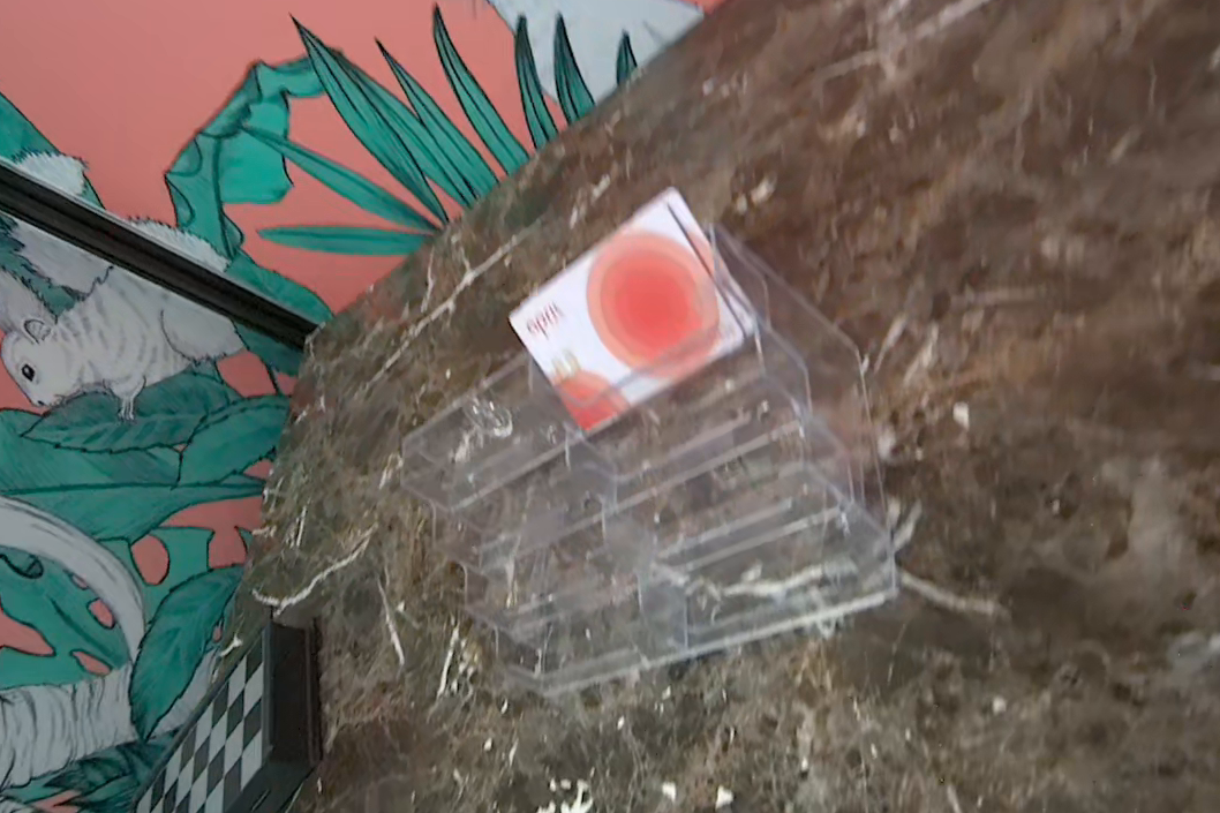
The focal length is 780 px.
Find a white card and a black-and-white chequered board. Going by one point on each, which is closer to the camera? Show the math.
White card: at (642, 313), depth ~ 29.3 cm
Black-and-white chequered board: at (242, 759), depth ~ 54.8 cm
Comparison: 29.3 < 54.8
Answer: white card
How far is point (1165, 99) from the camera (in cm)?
27.0
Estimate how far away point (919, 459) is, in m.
0.291
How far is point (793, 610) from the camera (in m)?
0.307
